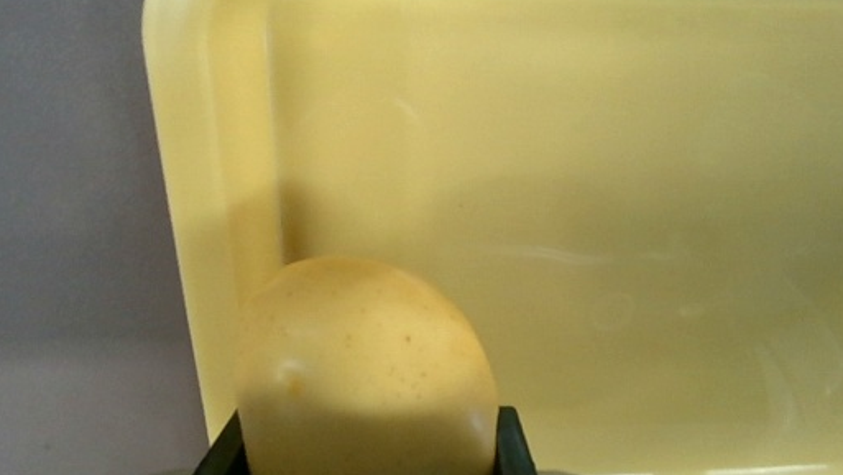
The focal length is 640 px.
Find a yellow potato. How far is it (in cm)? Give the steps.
Position in the image: (368, 400)
Edge pixels: (245, 435), (493, 435)
Apparent span = 493 − 245 = 248 px
Physical span ≈ 5.0 cm
Depth = focal length × physical span ÷ apparent span = 640 × 5.0 ÷ 248 = 12.9 cm
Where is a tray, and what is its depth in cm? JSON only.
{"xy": [631, 115], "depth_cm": 19.3}
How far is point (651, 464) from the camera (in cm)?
26.1
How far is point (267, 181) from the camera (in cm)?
19.2
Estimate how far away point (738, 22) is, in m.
0.181
